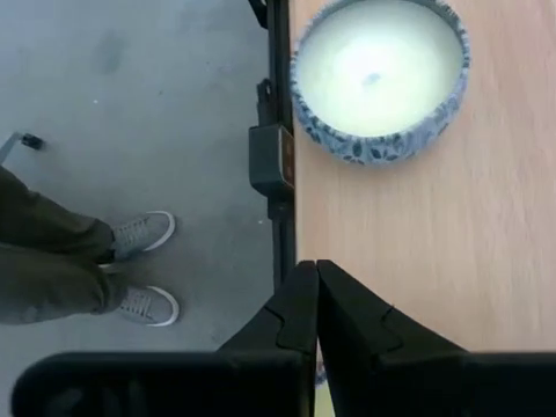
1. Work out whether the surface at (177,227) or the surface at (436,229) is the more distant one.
the surface at (177,227)
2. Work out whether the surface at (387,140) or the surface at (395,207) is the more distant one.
the surface at (395,207)
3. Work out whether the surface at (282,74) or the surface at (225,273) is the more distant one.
the surface at (225,273)
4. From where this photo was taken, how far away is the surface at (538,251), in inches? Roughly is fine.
I'd estimate 5 inches.
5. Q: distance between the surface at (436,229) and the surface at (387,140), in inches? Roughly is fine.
It's about 2 inches.
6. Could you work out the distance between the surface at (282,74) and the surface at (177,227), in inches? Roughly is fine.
~36 inches
